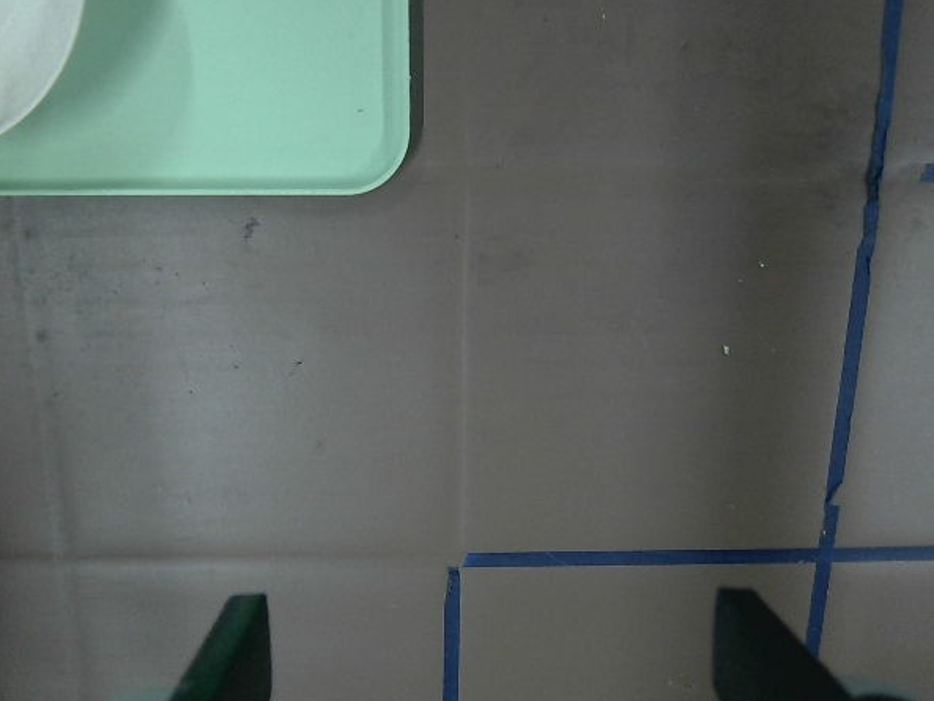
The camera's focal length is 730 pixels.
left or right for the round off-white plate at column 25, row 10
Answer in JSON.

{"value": "left"}

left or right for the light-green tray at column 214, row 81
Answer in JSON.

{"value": "left"}

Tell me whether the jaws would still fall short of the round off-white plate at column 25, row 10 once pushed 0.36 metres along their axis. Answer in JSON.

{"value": false}

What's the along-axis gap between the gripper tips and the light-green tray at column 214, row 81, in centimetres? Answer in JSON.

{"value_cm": 24.4}

